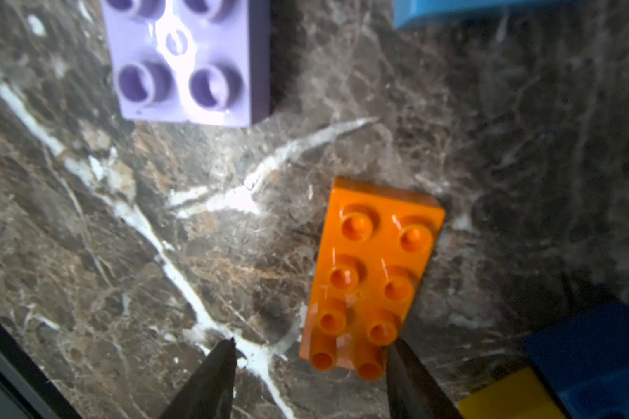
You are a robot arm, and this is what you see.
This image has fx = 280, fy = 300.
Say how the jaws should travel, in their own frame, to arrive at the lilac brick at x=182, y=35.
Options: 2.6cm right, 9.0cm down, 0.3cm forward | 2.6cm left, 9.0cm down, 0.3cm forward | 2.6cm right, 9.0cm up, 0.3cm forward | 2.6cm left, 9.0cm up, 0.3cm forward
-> 2.6cm left, 9.0cm up, 0.3cm forward
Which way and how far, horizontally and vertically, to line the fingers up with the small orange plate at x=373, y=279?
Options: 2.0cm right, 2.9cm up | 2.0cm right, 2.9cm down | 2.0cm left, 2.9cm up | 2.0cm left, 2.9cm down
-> 2.0cm right, 2.9cm up
